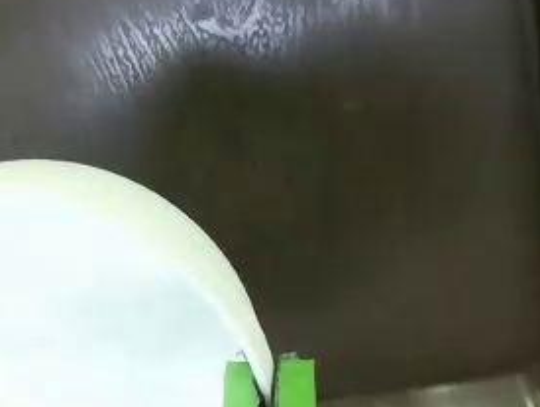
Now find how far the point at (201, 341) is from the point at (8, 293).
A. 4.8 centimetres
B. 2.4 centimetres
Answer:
A.
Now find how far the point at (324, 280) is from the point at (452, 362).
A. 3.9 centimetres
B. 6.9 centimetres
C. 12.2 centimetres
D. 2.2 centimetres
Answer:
B.
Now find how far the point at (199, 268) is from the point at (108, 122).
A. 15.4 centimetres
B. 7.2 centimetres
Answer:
A.
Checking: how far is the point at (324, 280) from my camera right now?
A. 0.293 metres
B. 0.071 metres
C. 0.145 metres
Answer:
A.
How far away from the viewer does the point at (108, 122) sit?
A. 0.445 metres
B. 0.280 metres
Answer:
B.
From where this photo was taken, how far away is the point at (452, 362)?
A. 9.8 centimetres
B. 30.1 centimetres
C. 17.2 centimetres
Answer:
B.
